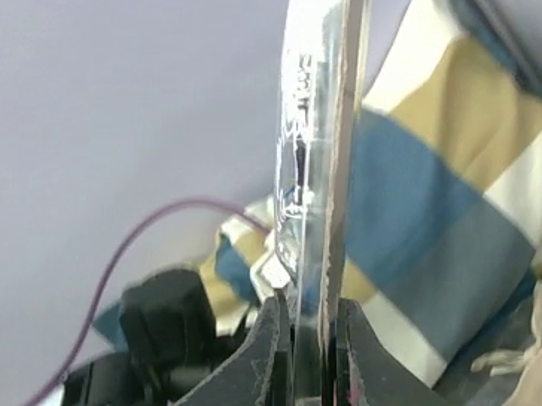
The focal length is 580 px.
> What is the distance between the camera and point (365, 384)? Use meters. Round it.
0.09
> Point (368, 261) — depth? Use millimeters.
671
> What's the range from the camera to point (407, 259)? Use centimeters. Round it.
66
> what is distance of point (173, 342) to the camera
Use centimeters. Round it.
46
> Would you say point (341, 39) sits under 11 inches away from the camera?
Yes.
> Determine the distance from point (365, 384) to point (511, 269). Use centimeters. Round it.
61
